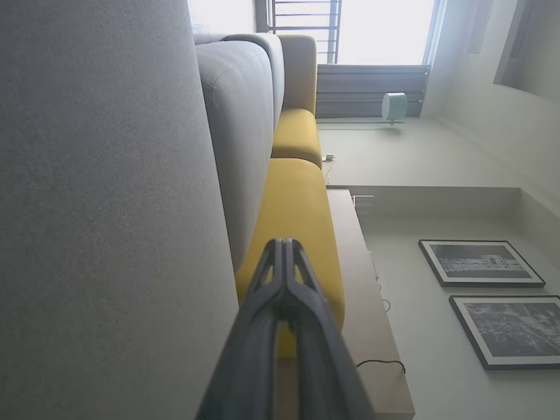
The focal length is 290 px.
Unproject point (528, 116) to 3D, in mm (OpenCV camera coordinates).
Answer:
(2085, -790, 2333)

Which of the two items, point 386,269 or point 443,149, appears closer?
point 386,269

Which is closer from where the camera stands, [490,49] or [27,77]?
[27,77]

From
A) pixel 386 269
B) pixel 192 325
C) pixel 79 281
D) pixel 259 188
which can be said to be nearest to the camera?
pixel 79 281

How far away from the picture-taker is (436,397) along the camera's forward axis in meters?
1.107

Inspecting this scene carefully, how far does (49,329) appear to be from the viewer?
0.496 feet

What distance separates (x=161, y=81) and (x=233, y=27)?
2318 millimetres

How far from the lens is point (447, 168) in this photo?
241.0 cm

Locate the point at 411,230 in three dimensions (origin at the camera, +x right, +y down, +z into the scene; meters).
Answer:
(0.982, 0.155, 2.109)

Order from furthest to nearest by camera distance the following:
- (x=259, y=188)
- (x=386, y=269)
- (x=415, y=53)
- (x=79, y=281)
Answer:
(x=415, y=53)
(x=386, y=269)
(x=259, y=188)
(x=79, y=281)

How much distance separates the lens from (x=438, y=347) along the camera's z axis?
1303 millimetres

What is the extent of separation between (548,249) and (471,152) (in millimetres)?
1205

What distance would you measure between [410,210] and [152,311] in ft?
7.497

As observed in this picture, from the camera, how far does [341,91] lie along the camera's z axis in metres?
3.715

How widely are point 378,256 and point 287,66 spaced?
1.928 m

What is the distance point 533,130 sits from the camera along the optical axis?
226.0 centimetres

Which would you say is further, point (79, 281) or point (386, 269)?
point (386, 269)

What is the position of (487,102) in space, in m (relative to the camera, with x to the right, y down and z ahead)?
(2.099, -1.083, 2.842)

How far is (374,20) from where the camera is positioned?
135.58 inches

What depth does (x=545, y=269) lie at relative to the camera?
172.6 centimetres

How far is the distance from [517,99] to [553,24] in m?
0.586

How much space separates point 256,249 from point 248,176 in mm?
306

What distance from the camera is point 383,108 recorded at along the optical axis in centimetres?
333.7
